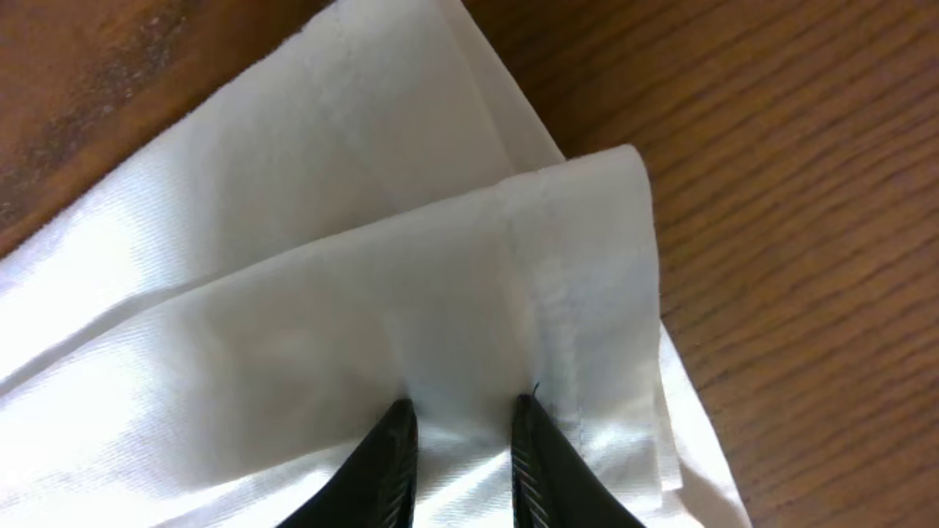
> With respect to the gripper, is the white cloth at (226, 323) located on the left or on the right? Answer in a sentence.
With the gripper as reference, the white cloth at (226, 323) sits to the left.
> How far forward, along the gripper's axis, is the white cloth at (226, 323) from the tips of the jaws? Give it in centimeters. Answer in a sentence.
For the fingertips to be even with the white cloth at (226, 323), the arm must advance 0.6 cm.
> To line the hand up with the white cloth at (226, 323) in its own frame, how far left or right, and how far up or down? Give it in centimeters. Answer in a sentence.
The alignment correction needed for the white cloth at (226, 323) in the gripper's own frame is 4.6 cm left and 2.3 cm up.
